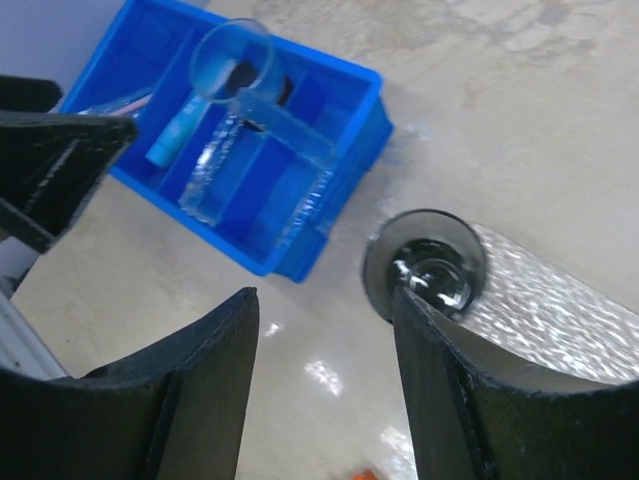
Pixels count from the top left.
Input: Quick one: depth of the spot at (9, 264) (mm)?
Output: 581 millimetres.
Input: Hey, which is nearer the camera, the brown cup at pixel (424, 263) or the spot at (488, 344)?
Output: The spot at (488, 344).
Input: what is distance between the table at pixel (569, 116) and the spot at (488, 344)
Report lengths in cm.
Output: 35 centimetres.
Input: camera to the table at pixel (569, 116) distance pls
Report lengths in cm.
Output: 36 centimetres.
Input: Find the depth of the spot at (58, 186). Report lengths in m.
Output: 0.21 metres.
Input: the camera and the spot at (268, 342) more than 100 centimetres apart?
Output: No.
